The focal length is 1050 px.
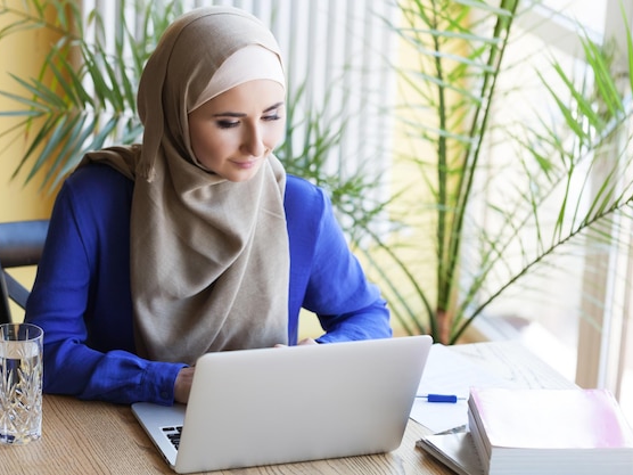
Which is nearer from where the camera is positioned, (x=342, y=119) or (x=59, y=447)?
(x=59, y=447)

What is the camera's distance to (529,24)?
3.45 metres

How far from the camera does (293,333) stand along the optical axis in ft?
6.93

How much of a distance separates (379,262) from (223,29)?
240 centimetres

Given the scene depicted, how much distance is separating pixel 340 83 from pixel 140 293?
197cm

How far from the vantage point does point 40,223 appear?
2302 mm

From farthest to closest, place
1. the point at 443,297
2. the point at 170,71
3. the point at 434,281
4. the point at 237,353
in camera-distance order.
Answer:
the point at 434,281 > the point at 443,297 > the point at 170,71 > the point at 237,353

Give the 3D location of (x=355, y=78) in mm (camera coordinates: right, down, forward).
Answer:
(138, -562, 3688)

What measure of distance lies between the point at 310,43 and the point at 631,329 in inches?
56.6

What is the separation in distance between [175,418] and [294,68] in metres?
2.19

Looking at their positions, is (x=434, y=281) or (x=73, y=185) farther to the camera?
(x=434, y=281)

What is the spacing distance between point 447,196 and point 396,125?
14.0 inches

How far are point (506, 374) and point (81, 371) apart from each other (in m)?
0.74

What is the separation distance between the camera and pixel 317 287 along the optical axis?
203 centimetres

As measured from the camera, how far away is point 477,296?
3.99 meters

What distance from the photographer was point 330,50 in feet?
11.9

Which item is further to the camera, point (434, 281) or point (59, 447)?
point (434, 281)

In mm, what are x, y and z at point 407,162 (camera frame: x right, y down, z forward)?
(342, -284, 3957)

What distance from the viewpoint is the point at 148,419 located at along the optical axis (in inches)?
62.4

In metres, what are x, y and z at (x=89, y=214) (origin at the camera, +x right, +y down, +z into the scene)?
(-0.40, -0.04, 1.85)

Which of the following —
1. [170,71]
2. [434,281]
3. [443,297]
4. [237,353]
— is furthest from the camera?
[434,281]

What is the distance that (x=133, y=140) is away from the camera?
9.41ft

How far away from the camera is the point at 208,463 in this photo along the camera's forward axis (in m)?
1.43
